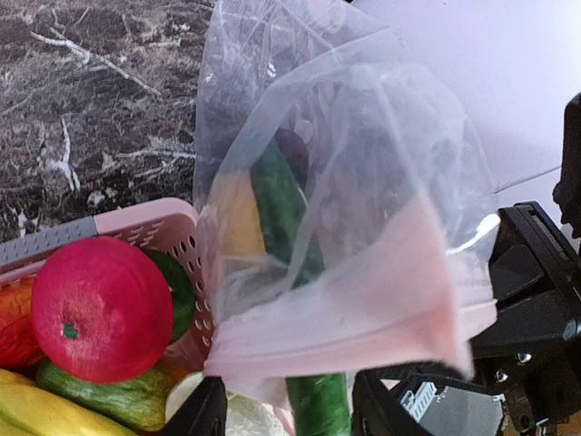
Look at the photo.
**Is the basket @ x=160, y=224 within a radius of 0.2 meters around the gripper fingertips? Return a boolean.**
true

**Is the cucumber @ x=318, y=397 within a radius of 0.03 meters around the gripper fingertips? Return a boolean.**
true

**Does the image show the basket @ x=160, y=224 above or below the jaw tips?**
above

